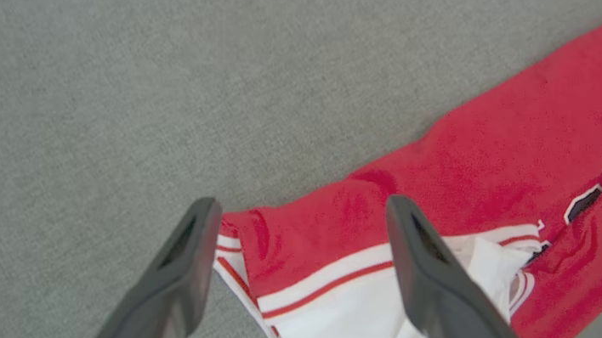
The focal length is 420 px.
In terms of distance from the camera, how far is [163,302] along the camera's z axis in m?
0.072

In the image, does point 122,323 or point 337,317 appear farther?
point 337,317

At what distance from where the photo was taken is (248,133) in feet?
0.771

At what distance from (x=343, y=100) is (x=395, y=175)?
5.3cm

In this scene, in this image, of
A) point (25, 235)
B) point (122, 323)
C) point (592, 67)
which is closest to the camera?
point (122, 323)

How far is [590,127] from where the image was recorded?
264mm

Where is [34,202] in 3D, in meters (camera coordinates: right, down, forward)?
(-0.139, 0.018, 0.215)

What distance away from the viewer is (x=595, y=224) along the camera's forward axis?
0.826 ft

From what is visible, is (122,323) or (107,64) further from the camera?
(107,64)

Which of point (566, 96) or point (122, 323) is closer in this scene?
point (122, 323)

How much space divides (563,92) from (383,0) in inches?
5.19

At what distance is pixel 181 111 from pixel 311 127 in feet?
0.245

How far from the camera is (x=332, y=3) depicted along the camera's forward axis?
0.262m

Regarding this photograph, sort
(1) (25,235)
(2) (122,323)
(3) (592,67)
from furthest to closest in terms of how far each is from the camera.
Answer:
(3) (592,67)
(1) (25,235)
(2) (122,323)

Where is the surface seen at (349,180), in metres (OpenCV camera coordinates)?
(0.027, 0.006, 0.233)

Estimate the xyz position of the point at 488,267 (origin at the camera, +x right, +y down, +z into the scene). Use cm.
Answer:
(9.8, 5.2, 22.2)

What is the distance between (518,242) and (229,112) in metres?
0.180

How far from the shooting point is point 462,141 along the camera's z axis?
0.820 feet

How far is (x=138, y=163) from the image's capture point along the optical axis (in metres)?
0.225

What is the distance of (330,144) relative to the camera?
0.240m

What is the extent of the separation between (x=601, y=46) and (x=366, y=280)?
23.3cm

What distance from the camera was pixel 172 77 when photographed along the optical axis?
0.779 feet

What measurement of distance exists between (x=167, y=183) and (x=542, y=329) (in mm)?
225
